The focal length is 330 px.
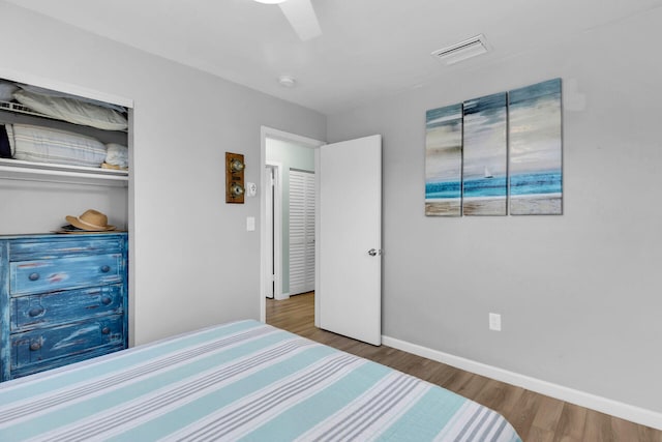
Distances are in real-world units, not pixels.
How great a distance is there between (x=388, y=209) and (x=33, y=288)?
2712mm

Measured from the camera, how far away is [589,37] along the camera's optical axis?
7.07ft

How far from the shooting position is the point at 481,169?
260cm

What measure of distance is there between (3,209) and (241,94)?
187 centimetres

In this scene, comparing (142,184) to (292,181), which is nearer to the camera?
(142,184)

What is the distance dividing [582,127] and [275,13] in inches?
82.0

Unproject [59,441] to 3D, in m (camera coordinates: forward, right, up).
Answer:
(0.96, -0.78, -0.64)

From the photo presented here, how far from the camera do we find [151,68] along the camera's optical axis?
2.40 metres

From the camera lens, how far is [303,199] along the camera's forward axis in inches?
211

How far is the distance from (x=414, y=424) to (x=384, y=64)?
7.94ft

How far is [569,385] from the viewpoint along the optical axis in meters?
2.25

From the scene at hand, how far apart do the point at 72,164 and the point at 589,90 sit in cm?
342

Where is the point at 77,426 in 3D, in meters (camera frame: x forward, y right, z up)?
(1.03, -0.79, -0.64)

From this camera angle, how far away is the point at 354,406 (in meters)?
1.15

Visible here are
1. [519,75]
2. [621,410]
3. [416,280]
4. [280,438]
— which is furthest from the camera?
[416,280]

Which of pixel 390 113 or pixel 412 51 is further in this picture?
pixel 390 113

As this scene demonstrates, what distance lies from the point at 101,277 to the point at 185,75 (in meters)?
1.61

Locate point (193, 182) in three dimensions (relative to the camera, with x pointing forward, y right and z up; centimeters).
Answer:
(263, -109, 30)

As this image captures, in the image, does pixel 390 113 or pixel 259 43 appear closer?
pixel 259 43

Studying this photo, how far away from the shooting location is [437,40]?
225 centimetres

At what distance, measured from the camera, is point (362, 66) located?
262cm

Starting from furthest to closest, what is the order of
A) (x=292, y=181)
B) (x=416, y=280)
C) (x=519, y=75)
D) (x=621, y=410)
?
(x=292, y=181)
(x=416, y=280)
(x=519, y=75)
(x=621, y=410)

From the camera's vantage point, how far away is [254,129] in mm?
3064
